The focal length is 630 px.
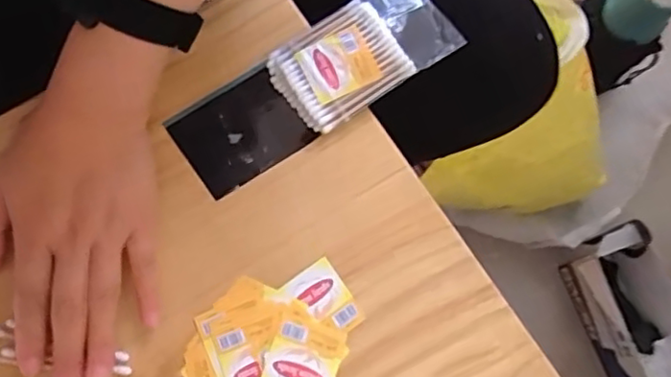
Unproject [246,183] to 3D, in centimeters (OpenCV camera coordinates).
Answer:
(-5.5, -0.4, 38.0)

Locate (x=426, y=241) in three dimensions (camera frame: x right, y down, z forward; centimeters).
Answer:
(5.3, 3.1, 38.4)

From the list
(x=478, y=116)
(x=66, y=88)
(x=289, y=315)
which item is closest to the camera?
(x=66, y=88)

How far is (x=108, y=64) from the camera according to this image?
0.329 m

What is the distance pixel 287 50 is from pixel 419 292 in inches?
6.64

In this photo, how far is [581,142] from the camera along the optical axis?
0.766 metres

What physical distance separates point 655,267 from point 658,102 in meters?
0.245

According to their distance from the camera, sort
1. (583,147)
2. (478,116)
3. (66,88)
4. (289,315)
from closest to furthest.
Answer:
(66,88)
(289,315)
(478,116)
(583,147)

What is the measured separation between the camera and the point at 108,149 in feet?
1.125

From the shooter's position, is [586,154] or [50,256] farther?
[586,154]

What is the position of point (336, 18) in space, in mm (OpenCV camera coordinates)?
(0, -110, 399)

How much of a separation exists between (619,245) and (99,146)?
0.700 metres

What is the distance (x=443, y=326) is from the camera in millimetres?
379

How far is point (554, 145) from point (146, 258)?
531 mm

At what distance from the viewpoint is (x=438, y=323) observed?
0.379 meters

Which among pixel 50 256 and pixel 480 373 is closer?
pixel 50 256

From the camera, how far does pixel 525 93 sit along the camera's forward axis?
483 millimetres

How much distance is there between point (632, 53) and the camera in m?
0.837

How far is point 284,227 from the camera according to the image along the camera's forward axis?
37.6 cm

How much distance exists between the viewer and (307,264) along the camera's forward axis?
0.375 metres

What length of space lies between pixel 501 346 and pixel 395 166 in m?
0.121

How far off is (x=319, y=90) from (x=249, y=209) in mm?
84

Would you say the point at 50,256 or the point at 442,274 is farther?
the point at 442,274
